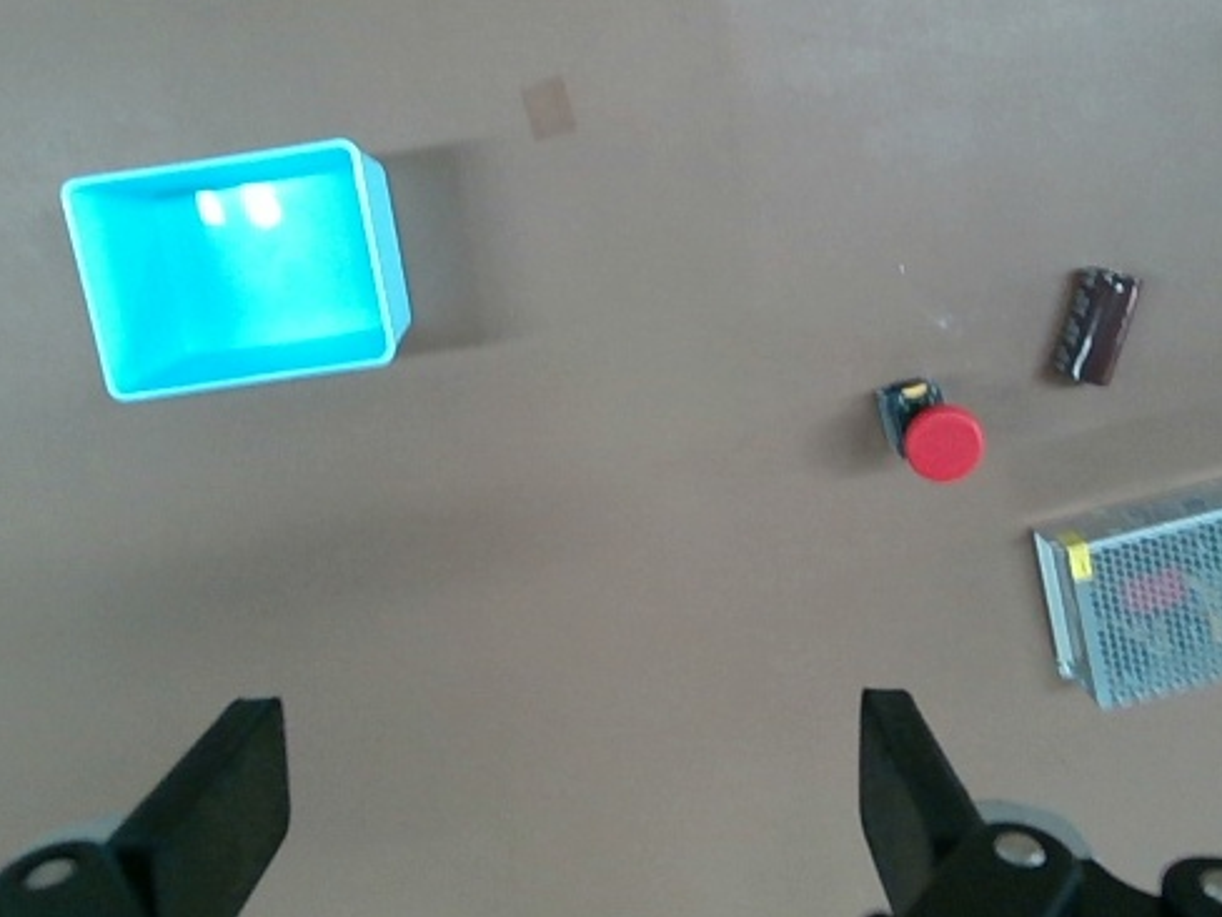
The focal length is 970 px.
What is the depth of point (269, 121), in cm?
51.9
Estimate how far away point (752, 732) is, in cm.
58.0
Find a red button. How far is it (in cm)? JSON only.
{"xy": [945, 439], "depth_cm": 47.5}
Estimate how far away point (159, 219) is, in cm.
52.5
